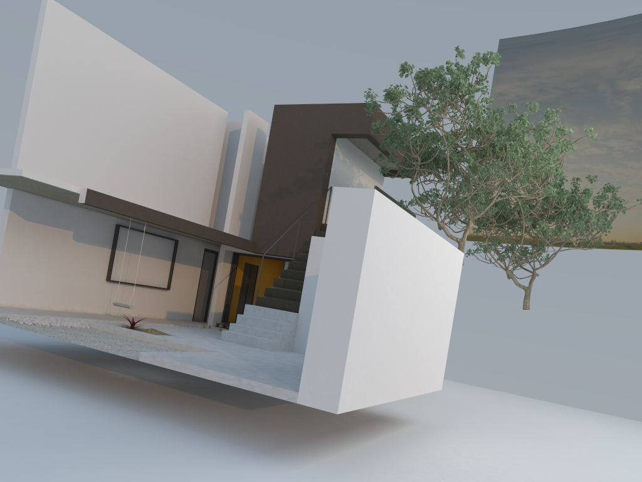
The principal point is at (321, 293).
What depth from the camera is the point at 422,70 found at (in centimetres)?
904

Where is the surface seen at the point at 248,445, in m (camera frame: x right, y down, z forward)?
(-0.83, 1.74, 6.31)

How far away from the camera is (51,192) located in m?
9.86

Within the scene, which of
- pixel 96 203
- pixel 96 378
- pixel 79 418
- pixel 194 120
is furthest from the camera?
pixel 194 120

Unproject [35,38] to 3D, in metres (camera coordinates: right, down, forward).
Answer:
(-5.31, -4.73, 10.30)

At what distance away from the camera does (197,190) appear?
14531 mm

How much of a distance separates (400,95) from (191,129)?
6.68 m

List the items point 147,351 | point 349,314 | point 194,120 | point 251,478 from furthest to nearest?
point 194,120 → point 147,351 → point 349,314 → point 251,478

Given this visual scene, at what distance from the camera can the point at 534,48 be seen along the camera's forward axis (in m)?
23.1

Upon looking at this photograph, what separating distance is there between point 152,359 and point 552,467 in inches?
224

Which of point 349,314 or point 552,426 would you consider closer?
point 349,314

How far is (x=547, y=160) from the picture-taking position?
10619 millimetres

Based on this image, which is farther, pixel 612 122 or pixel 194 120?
pixel 612 122

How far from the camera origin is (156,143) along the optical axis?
13062mm

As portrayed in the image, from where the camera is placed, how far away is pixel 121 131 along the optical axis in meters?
12.1

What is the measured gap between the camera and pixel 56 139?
1080cm

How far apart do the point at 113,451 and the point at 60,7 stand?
30.0ft

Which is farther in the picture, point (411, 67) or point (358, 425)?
point (411, 67)

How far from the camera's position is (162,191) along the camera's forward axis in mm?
13453

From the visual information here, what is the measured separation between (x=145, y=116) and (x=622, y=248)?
54.8 feet

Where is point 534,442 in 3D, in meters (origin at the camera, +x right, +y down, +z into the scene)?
(3.70, 2.58, 9.60)

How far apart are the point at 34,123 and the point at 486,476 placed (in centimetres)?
983

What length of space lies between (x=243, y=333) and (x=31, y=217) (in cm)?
462
